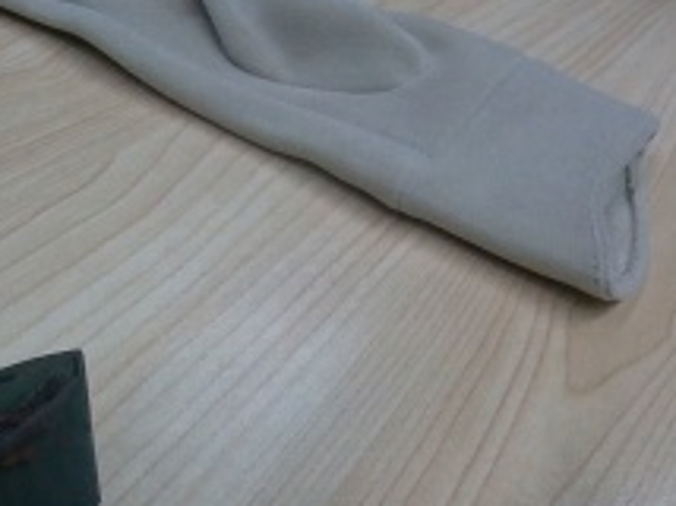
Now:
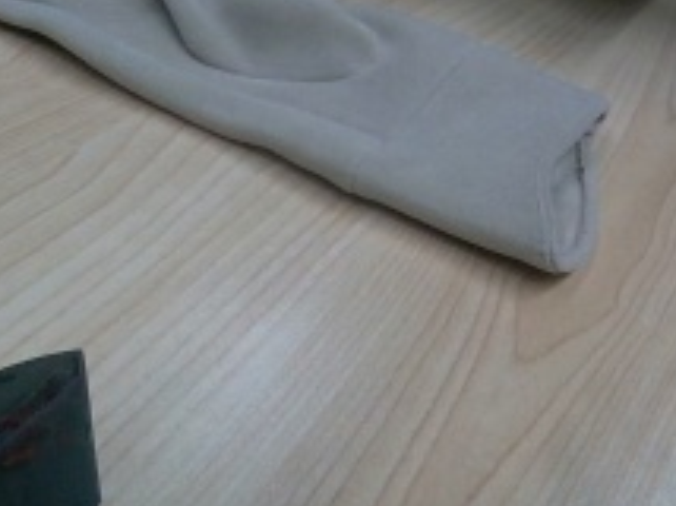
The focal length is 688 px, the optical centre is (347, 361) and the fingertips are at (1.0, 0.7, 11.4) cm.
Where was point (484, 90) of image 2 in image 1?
[532, 105]
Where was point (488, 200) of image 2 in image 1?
[539, 222]
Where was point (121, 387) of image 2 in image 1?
[162, 411]
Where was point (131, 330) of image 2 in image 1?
[171, 351]
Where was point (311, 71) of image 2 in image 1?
[354, 81]
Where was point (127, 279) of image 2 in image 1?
[167, 297]
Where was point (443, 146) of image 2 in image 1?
[491, 163]
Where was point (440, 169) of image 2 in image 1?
[490, 188]
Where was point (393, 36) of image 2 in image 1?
[438, 47]
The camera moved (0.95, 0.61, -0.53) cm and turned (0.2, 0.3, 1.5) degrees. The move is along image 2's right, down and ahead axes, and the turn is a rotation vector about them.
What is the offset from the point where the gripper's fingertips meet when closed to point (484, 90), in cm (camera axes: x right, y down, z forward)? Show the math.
Same point in image 1: (532, 105)
Lens distortion: small
Corrected for the turn = (532, 105) rotated by (-0.2, -0.3, -1.5) degrees = (521, 103)
Shift in x = 521 - 484 = 37 px
Pixels from centre = 521 - 347 = 174 px
Depth = (focal length × move right - pixels from centre × move ahead) / shift = (688 × 0.95 - 174 × (-0.53)) / 37 = (653.6 - (-92.22)) / 37 = 745.82 / 37 = 20.2 cm
Right of the camera = (x - centre x) × depth / focal length = (484 - 347) × 20.2 / 688 = 4.0 cm
Down from the camera = (y - centre y) × depth / focal length = (90 - 361) × 20.2 / 688 = -8.0 cm
From the fingertips = (right, down, depth) - fingertips = (4.0, -8.0, 20.2) - (1.0, 0.7, 11.4) = (3.0, -8.7, 8.8) cm
Is that point where the fingertips would close? no
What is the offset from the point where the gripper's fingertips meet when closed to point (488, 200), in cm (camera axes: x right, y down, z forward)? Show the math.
Same point in image 1: (539, 222)
Lens distortion: small
Corrected for the turn = (539, 222) rotated by (-0.2, -0.3, -1.5) degrees = (531, 220)
Shift in x = 531 - 488 = 43 px
Pixels from centre = 531 - 347 = 184 px
Depth = (focal length × move right - pixels from centre × move ahead) / shift = (688 × 0.95 - 184 × (-0.53)) / 43 = (653.6 - (-97.52)) / 43 = 751.12 / 43 = 17.5 cm
Right of the camera = (x - centre x) × depth / focal length = (488 - 347) × 17.5 / 688 = 3.6 cm
Down from the camera = (y - centre y) × depth / focal length = (200 - 361) × 17.5 / 688 = -4.1 cm
From the fingertips = (right, down, depth) - fingertips = (3.6, -4.1, 17.5) - (1.0, 0.7, 11.4) = (2.6, -4.8, 6.1) cm
Is that point where the fingertips would close? no
